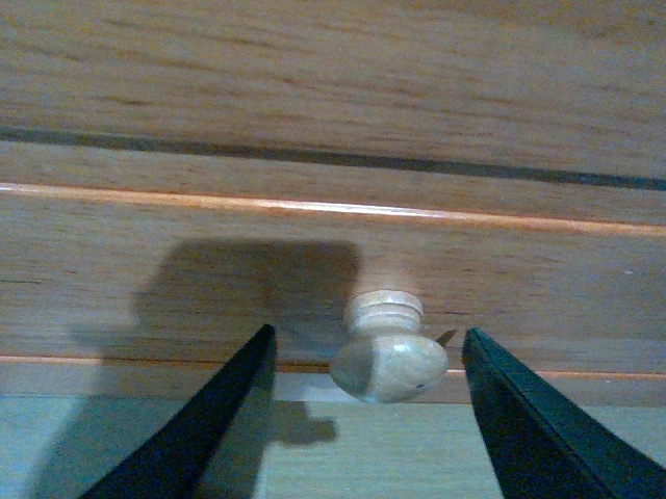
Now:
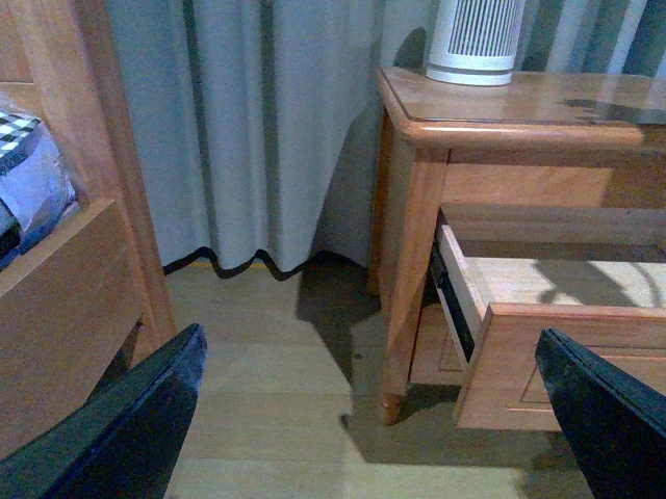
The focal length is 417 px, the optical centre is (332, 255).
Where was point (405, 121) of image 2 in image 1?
out of view
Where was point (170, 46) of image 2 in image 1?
out of view
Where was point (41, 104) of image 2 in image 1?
out of view
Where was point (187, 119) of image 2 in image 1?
out of view
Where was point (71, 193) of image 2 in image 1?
out of view
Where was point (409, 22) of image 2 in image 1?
out of view
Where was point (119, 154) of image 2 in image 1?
out of view
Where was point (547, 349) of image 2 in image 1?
on the gripper
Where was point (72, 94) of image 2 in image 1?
out of view
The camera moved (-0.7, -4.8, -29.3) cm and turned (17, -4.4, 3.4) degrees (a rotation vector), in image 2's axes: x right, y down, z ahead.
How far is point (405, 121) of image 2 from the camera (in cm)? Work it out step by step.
In image 1: out of view, so can't triangulate
Depth by eye ~ 41.6 cm
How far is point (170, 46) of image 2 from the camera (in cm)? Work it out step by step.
In image 1: out of view, so can't triangulate
Depth by eye ~ 75.1 cm
